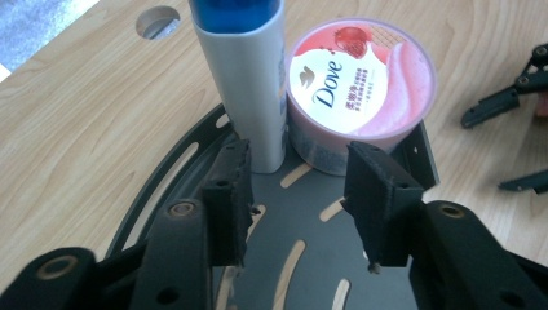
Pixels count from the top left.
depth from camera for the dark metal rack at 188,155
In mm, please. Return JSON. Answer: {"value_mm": 229}
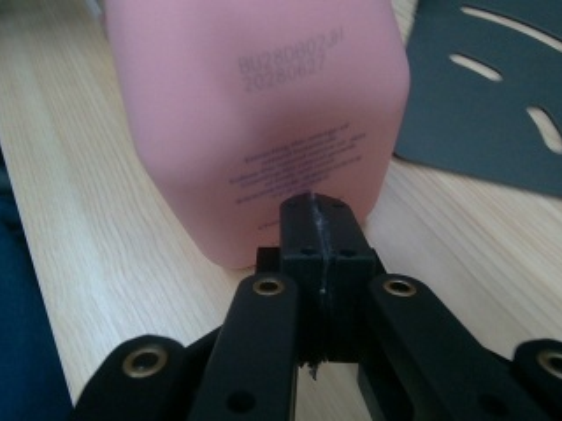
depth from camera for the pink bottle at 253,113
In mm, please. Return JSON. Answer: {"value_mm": 88}
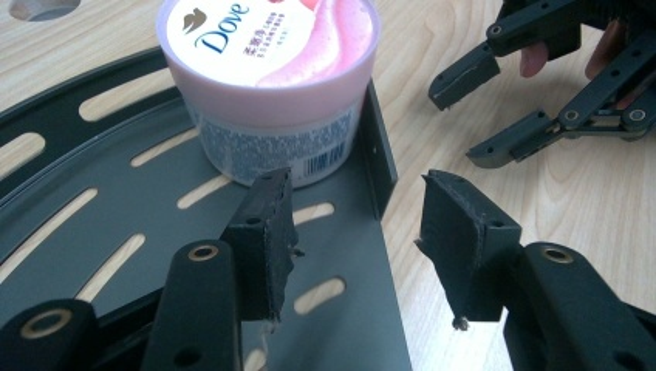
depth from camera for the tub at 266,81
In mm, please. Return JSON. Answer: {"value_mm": 125}
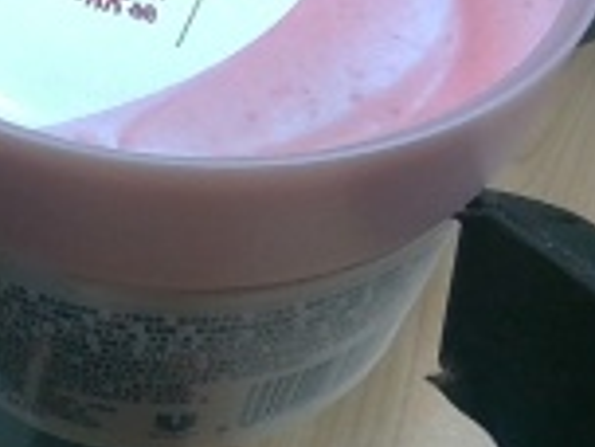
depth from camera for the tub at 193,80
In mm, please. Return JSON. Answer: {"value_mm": 74}
